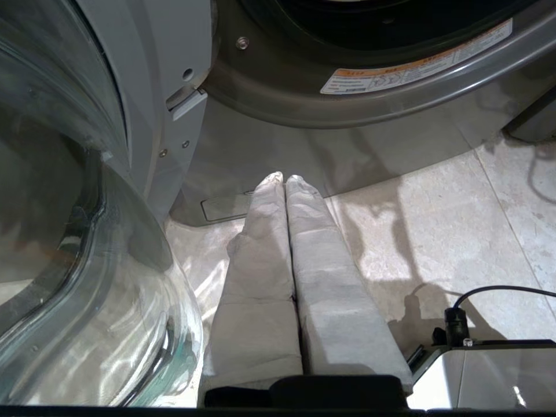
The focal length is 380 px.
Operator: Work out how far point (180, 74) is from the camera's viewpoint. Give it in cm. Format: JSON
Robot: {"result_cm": 22.1}
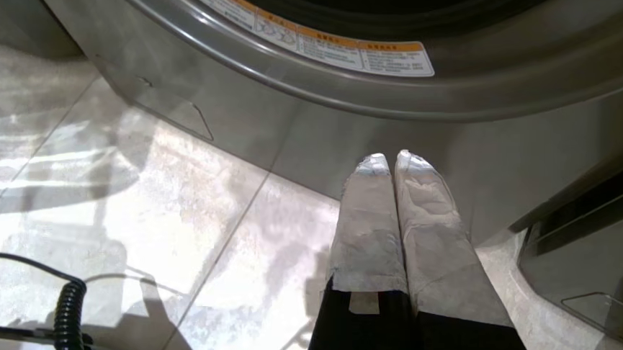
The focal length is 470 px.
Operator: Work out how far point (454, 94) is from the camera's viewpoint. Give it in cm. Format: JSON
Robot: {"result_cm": 39.9}
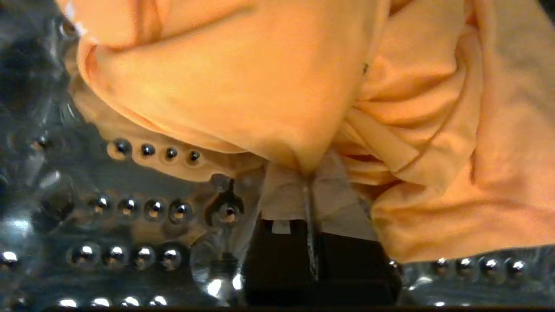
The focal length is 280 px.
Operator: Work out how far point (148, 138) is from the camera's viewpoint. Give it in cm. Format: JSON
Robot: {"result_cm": 19.2}
